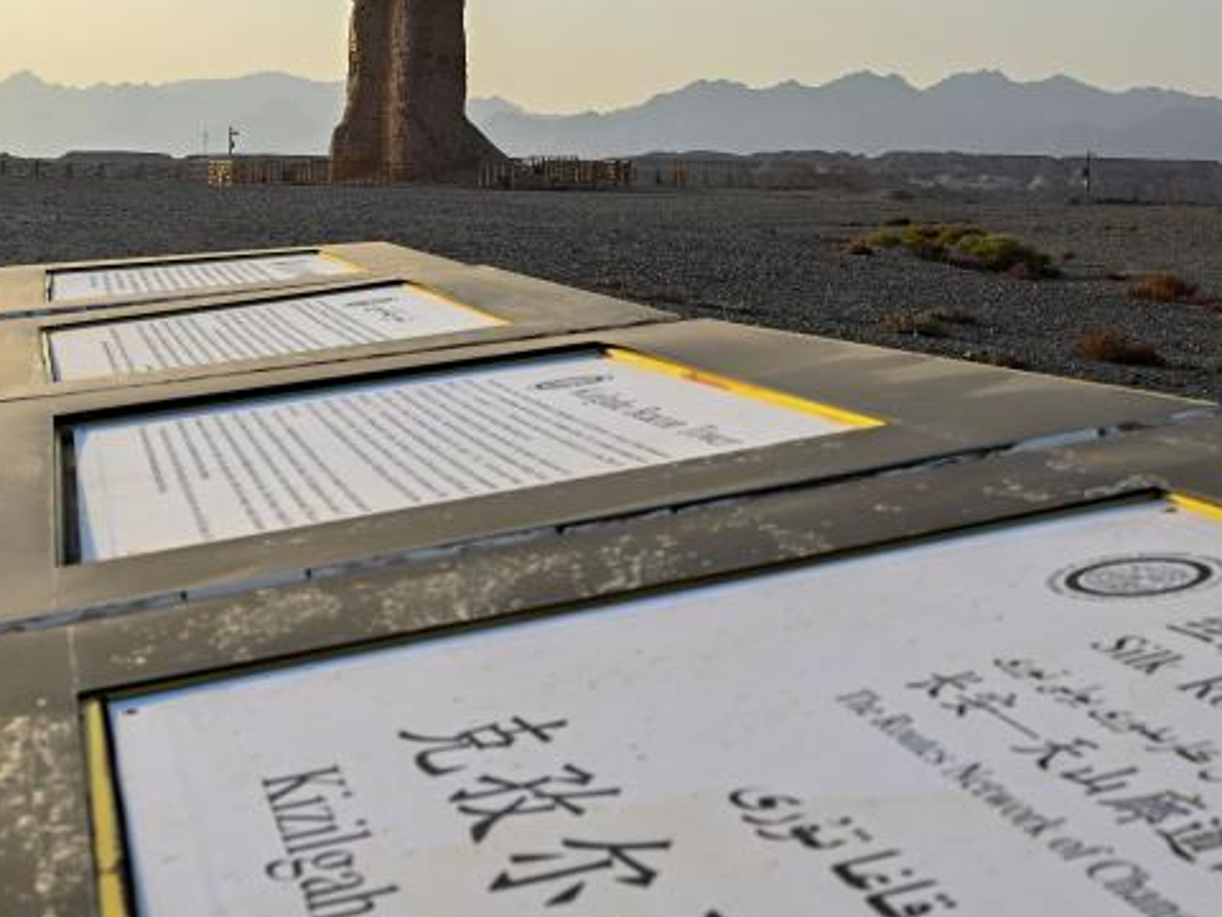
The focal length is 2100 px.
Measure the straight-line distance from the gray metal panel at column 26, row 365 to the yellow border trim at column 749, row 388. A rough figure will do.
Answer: 3ft
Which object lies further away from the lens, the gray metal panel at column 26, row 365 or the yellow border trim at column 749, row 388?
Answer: the gray metal panel
